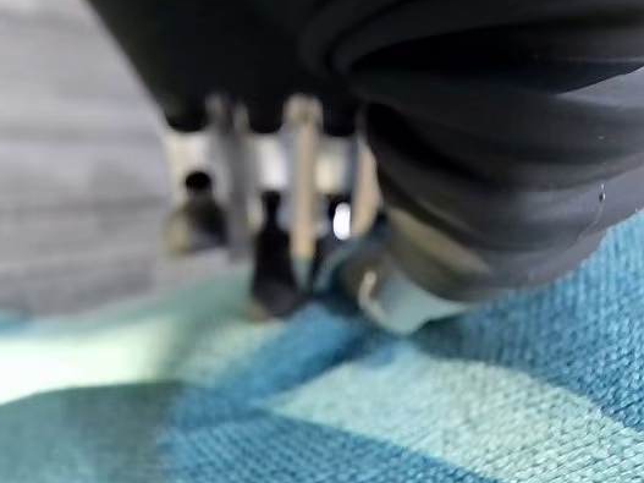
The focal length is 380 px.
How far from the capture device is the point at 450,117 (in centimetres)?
6.4

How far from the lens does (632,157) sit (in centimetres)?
6.3

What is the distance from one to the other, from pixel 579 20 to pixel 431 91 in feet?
0.07

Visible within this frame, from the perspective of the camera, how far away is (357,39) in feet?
0.21

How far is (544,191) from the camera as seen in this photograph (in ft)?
0.22

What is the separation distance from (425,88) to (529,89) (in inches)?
0.58

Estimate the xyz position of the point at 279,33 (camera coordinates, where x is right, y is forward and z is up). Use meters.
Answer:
(-0.008, 0.080, 0.041)

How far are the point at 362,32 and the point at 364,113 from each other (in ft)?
0.08

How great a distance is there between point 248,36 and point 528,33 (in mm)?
56

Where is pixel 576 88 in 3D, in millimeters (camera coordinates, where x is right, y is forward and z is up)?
(35, 54, 21)

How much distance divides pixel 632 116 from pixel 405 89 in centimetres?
3.3

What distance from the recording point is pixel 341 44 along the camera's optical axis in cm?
6.7

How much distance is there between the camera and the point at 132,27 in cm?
8.4

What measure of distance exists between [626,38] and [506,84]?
0.01 meters

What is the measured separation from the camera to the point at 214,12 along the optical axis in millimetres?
79

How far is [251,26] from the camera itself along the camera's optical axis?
0.267 ft

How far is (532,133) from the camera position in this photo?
2.30 inches

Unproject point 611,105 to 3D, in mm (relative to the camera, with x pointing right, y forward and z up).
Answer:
(40, 55, 19)
